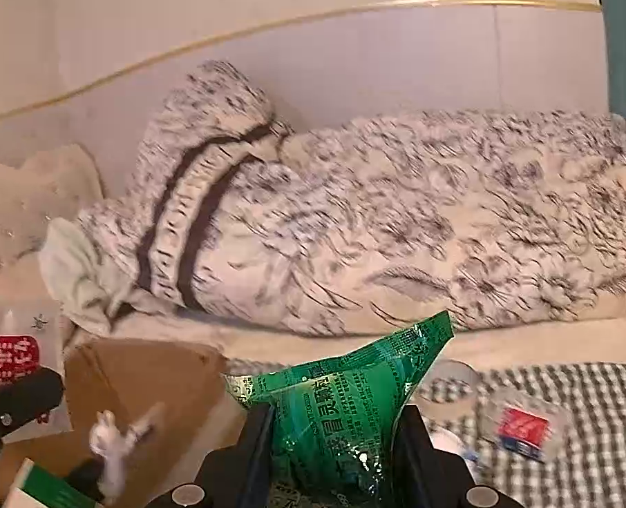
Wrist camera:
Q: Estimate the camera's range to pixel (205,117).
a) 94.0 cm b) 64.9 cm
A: a
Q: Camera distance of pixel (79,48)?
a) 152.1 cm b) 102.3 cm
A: a
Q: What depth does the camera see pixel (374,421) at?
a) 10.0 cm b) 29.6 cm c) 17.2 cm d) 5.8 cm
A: a
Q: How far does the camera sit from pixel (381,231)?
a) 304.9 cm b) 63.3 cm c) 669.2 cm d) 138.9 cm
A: b
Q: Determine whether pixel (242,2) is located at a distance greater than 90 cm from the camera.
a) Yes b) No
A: a
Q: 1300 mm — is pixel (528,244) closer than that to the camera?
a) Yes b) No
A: a
